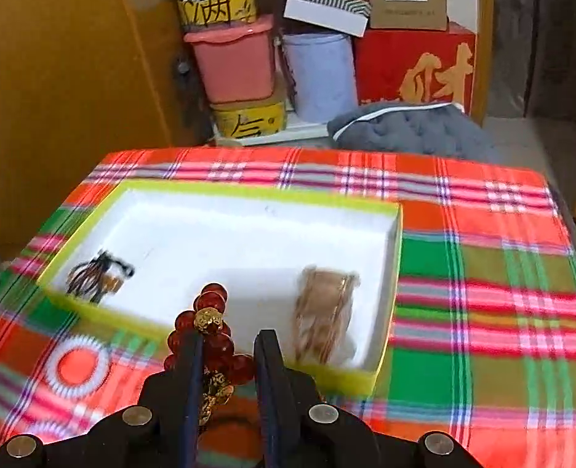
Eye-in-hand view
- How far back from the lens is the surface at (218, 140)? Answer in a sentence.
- The z-distance from the camera to the surface at (218, 140) is 99.3 cm.
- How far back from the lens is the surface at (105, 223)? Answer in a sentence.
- The z-distance from the camera to the surface at (105, 223) is 34.9 cm.
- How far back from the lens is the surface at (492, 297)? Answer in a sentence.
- The z-distance from the camera to the surface at (492, 297) is 26.5 cm.
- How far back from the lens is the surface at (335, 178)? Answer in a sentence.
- The z-distance from the camera to the surface at (335, 178) is 38.7 cm.
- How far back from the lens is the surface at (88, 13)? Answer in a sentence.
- The z-distance from the camera to the surface at (88, 13) is 56.2 cm.
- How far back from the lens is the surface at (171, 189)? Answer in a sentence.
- The z-distance from the camera to the surface at (171, 189) is 36.4 cm.
